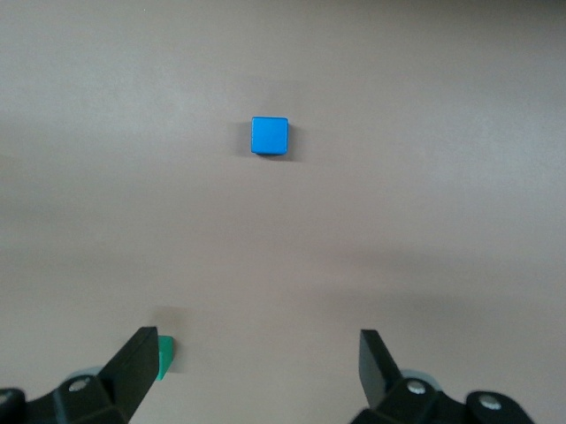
Depth to point column 338, row 277, please.
22.2 inches.
Along the viewing direction, how far away is point column 149, row 255?
21.9 inches.
Find the distance between point column 75, row 186 and the camera.
21.2 inches.
Can you tell how far point column 129, row 137 is from the camera?
20.8 inches.
